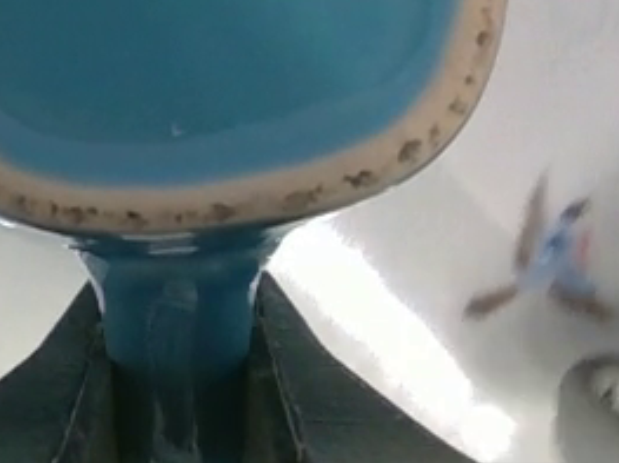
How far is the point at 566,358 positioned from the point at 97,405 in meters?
0.137

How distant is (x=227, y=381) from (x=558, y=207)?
0.110 metres

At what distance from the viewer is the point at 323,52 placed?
8.5 cm

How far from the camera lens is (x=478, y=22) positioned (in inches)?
3.50

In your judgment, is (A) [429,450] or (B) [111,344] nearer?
(A) [429,450]

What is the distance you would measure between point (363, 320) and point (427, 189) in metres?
0.028

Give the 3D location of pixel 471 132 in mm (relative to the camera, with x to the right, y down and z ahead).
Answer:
(30, -19, 197)

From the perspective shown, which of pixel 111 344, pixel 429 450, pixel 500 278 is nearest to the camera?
pixel 429 450

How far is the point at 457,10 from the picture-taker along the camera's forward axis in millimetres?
87

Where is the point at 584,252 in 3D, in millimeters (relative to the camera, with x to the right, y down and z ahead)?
(53, 4, 208)

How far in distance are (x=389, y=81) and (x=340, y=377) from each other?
31 mm

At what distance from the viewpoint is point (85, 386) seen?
9.6 cm

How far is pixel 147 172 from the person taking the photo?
0.086 meters

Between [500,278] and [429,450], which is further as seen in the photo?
[500,278]

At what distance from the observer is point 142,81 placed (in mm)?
83

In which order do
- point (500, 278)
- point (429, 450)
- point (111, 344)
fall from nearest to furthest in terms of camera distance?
point (429, 450)
point (111, 344)
point (500, 278)

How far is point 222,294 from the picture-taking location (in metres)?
0.105

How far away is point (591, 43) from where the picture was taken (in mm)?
198

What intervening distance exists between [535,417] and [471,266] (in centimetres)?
3.5

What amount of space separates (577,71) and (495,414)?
0.229 feet

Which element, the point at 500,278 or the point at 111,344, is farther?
the point at 500,278

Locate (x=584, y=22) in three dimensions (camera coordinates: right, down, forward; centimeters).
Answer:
(5.1, -4.0, 19.7)

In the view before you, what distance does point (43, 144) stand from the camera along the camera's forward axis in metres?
0.083
